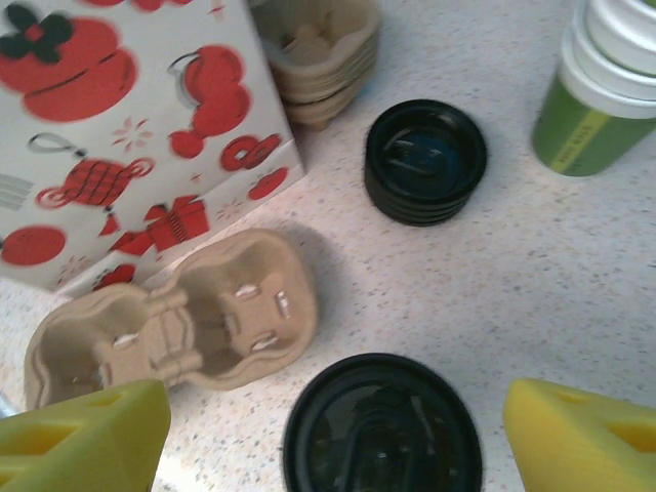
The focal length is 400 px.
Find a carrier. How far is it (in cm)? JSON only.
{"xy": [175, 318], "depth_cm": 28.3}
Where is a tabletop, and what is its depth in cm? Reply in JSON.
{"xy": [532, 267], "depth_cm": 30.7}
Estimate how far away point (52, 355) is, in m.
0.292
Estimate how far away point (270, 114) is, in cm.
27.5
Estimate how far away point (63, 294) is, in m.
0.294
